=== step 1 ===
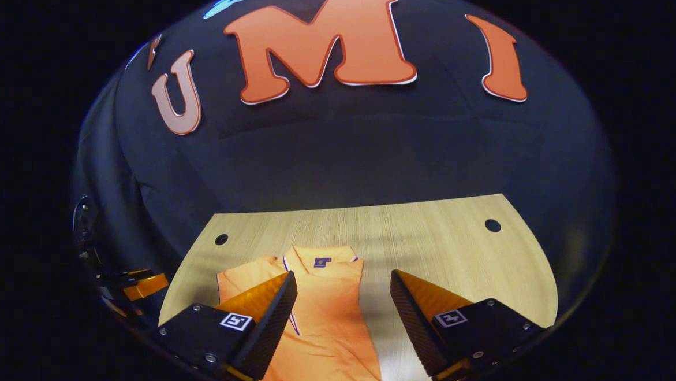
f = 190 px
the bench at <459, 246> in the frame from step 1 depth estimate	368 millimeters
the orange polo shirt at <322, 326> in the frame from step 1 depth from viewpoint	261 millimeters
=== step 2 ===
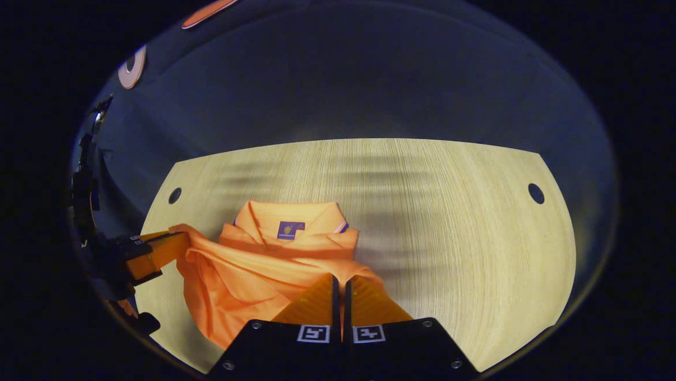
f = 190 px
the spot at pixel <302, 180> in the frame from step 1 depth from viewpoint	512 millimeters
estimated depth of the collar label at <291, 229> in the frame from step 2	256 millimeters
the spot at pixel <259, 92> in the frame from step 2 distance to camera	240 millimeters
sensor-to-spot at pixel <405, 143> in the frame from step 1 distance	395 millimeters
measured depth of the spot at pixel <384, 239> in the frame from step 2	245 millimeters
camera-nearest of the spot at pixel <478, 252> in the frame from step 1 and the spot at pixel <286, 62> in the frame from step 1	The spot at pixel <286, 62> in the frame from step 1
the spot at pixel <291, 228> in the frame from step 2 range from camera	257 millimeters
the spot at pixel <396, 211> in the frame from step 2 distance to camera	266 millimeters
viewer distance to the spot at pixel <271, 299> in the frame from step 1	95 millimeters
